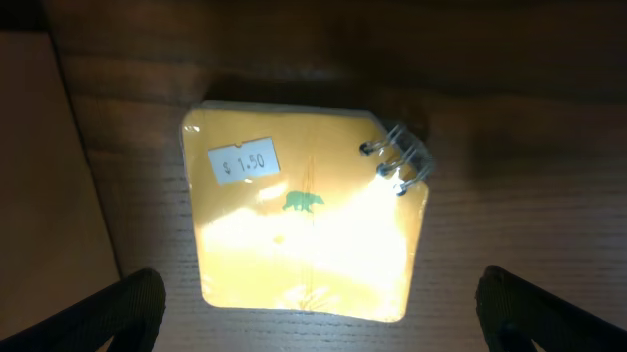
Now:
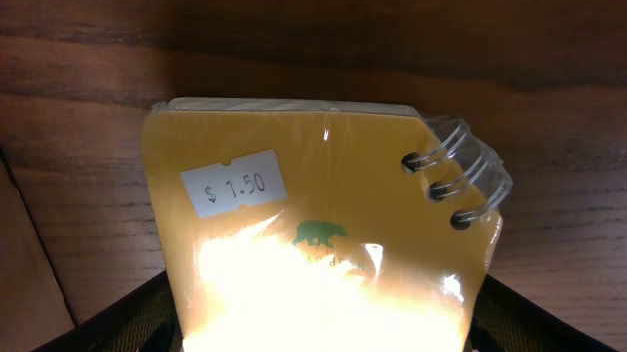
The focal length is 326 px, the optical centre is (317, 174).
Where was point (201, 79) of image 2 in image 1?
[227, 88]
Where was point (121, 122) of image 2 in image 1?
[168, 117]
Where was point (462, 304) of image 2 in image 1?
[409, 250]
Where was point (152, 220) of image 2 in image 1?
[185, 191]
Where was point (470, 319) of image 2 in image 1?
[417, 264]
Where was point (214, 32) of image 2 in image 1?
[237, 55]
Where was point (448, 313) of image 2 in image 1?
[400, 257]
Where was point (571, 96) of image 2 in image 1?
[491, 103]
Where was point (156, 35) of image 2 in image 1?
[197, 57]
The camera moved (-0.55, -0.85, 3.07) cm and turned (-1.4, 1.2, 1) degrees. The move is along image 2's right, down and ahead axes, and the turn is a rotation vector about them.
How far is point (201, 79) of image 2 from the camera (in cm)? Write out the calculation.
In image 1: (227, 88)
Lens distortion: small
With the camera's turn undone = (227, 88) rotated by (1.4, -1.2, -1) degrees = (217, 81)
Parallax in x = 217 − 201 = 16 px
Pixels from centre = 217 − 317 = -100 px
Depth = (focal length × move right − pixels from centre × move ahead) / parallax = (326 × (-0.55) − (-100) × 3.07) / 16 = (-179.3 − (-307)) / 16 = 127.7 / 16 = 8.0 cm
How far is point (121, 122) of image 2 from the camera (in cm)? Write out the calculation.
In image 1: (168, 117)
Lens distortion: small
With the camera's turn undone = (168, 117) rotated by (1.4, -1.2, -1) degrees = (158, 111)
Parallax in x = 158 − 121 = 37 px
Pixels from centre = 158 − 317 = -159 px
Depth = (focal length × move right − pixels from centre × move ahead) / parallax = (326 × (-0.55) − (-159) × 3.07) / 37 = (-179.3 − (-488.13)) / 37 = 308.83 / 37 = 8.3 cm
